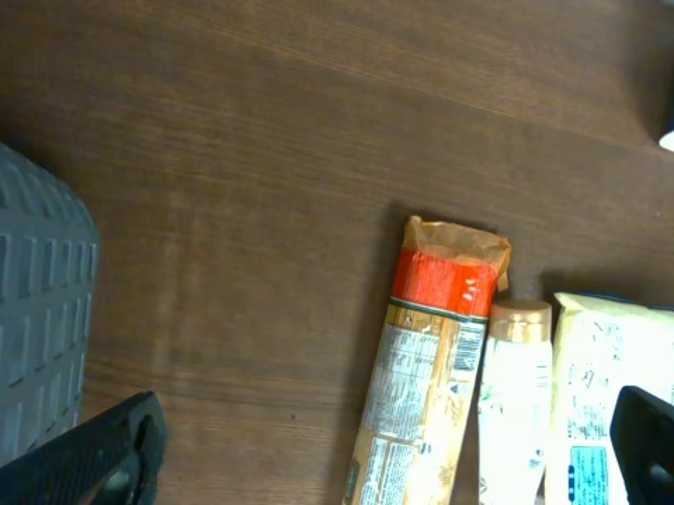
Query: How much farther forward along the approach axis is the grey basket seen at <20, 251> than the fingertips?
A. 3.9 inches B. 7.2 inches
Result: A
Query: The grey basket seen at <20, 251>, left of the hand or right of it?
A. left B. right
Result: A
